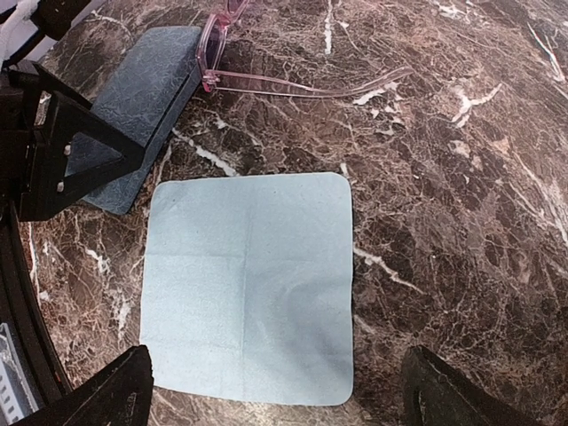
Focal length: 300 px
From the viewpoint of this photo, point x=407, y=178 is 0.17 m away.
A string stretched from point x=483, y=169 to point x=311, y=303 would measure 0.14 m.
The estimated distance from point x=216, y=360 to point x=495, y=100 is 0.27 m.
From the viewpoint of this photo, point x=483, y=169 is 0.17 m away.
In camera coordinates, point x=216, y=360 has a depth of 0.16 m.
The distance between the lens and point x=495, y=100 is 0.18 m.
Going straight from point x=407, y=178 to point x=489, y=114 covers 0.09 m.
